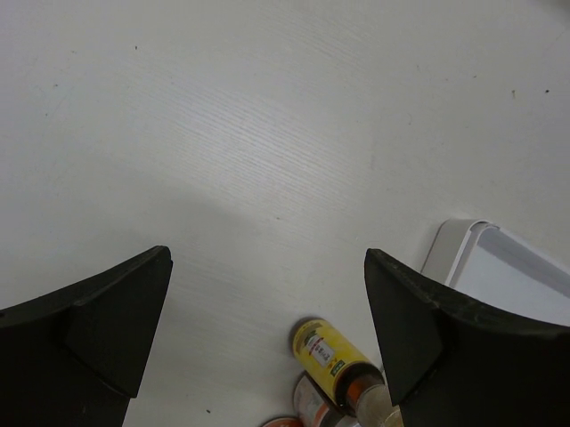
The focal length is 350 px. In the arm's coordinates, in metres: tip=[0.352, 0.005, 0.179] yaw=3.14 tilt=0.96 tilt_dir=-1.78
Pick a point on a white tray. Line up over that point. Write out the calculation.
White tray: pixel (519, 282)
Where the gripper would land: (221, 243)
Offset right in the picture ≈ 0.324 m
Offset up in the picture ≈ -0.045 m
Picture right, in the arm's axes = (cos(yaw), sin(yaw)) = (cos(3.14), sin(3.14)) = (-1.000, 0.002)
Picture up, in the arm's axes = (-sin(yaw), cos(yaw)) = (-0.002, -1.000)
Move = offset right × picture right + offset up × picture up = 0.324 × (-1.000, 0.002) + (-0.045) × (-0.002, -1.000) = (-0.324, 0.046) m
New position = tip + move = (0.352, 0.005) + (-0.324, 0.046) = (0.028, 0.051) m
Length of the move = √((-0.324)² + 0.046²) = 0.327 m
Already lined up (within 0.02 m)? 0.327 ≥ 0.02, so no
